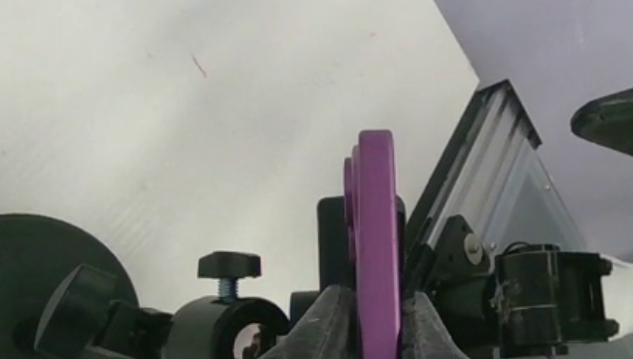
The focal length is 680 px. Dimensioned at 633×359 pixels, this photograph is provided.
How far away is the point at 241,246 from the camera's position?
446 mm

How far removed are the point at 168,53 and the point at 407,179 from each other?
24.1 centimetres

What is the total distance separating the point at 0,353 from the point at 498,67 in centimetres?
58.6

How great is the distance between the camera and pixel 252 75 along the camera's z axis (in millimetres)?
486

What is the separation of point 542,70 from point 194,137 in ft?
1.443

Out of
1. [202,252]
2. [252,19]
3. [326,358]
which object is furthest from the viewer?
[252,19]

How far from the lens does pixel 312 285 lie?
0.483 meters

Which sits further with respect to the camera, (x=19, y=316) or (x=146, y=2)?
(x=146, y=2)

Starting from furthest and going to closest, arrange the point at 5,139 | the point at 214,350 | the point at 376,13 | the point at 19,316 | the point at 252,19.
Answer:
1. the point at 376,13
2. the point at 252,19
3. the point at 5,139
4. the point at 19,316
5. the point at 214,350

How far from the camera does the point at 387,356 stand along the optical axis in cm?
10.3

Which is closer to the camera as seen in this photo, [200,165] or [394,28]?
[200,165]

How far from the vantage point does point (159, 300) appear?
39.5 cm

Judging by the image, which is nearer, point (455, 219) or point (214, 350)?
point (214, 350)

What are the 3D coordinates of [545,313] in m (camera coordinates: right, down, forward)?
(0.161, 0.094, 0.452)

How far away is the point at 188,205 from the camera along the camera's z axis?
42.5cm

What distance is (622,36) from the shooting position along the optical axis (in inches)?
25.87

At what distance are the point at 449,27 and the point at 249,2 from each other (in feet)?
0.898

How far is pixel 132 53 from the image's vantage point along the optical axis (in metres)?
0.422

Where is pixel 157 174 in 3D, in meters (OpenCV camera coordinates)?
(-0.092, -0.002, 0.414)

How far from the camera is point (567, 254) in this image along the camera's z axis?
1.524ft

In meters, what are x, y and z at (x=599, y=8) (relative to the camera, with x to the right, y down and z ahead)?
(0.283, -0.171, 0.651)

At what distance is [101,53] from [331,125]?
0.186 m

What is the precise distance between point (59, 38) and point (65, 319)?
165 millimetres
